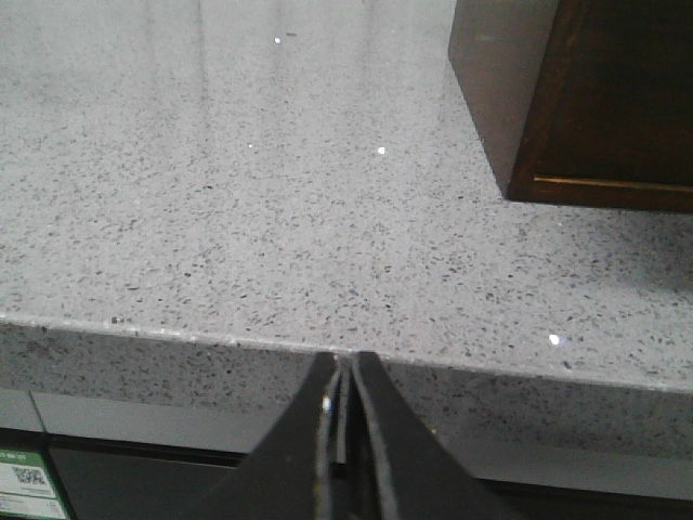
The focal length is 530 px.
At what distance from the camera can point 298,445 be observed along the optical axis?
7.7 centimetres

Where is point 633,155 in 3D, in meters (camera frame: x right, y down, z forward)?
(0.136, -0.039, 0.256)

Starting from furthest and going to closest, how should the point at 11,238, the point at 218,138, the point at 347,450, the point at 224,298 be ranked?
the point at 218,138 → the point at 11,238 → the point at 224,298 → the point at 347,450

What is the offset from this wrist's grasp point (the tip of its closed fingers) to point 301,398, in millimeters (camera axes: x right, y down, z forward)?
(-7, -6, -26)

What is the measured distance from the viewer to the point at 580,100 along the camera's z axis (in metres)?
0.241

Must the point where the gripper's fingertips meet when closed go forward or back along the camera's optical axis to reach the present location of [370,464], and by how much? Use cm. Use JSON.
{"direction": "back", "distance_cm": 3.8}

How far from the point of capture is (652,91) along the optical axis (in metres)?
0.237

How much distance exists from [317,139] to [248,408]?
17.2 cm

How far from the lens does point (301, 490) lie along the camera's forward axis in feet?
0.216

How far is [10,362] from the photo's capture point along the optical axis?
20.1 centimetres

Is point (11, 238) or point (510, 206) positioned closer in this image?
point (11, 238)

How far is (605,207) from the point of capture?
0.268 m

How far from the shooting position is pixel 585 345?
7.56 inches

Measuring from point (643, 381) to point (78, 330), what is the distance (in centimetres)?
19.5

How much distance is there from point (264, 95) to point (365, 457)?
1.060 ft

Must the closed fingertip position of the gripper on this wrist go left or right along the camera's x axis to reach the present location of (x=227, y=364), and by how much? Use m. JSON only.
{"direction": "left", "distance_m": 0.042}

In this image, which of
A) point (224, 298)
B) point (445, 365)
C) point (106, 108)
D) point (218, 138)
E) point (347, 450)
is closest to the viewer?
point (347, 450)

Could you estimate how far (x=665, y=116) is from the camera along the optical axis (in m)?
0.243

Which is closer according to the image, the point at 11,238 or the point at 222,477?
the point at 11,238

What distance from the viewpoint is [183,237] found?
0.234 m

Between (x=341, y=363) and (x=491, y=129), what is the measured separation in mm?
236

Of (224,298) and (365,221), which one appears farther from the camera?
(365,221)

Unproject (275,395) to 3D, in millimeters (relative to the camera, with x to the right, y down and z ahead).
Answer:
(-26, 58, 198)

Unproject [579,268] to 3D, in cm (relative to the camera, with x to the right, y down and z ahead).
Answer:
(9.9, 1.3, 22.8)

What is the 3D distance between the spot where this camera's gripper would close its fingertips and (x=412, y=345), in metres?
0.076

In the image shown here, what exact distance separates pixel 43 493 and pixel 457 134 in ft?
0.998

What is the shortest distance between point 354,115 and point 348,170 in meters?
0.077
